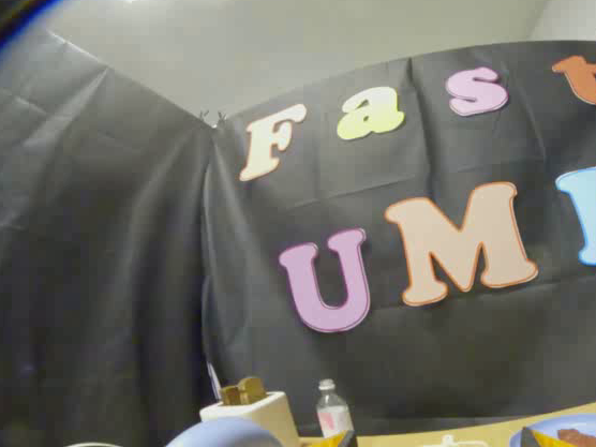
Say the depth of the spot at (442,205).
about 94 cm

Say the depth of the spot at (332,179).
about 117 cm

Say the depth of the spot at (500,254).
about 81 cm

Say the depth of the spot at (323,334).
about 101 cm

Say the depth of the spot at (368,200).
about 107 cm

